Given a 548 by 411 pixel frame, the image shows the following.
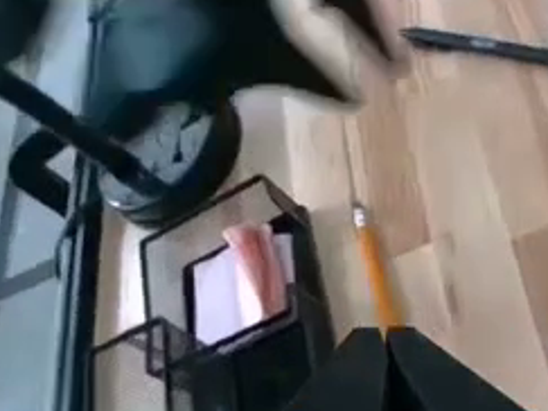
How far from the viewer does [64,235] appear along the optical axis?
61.7 cm

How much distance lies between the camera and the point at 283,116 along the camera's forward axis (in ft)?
1.852

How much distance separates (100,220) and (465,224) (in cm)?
32.3

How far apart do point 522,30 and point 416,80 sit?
7.7cm

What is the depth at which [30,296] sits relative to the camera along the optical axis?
2.182m

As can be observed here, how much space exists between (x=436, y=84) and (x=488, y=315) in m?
0.174

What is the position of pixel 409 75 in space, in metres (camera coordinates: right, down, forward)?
(0.096, -0.091, 0.511)

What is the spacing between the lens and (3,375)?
207.4cm

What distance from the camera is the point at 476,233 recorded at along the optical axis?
0.419 meters

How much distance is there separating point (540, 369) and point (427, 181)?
143 mm

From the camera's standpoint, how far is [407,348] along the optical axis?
0.309ft

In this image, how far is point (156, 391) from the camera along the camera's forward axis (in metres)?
0.387

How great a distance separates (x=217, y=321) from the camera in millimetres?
485

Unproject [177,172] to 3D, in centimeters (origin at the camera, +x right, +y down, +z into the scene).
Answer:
(-7.2, -2.4, 56.1)

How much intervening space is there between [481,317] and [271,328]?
0.119 m

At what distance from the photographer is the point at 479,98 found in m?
0.466

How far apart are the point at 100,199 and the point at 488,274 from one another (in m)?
0.351

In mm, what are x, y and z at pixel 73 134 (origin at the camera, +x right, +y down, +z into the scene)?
(-150, -53, 567)
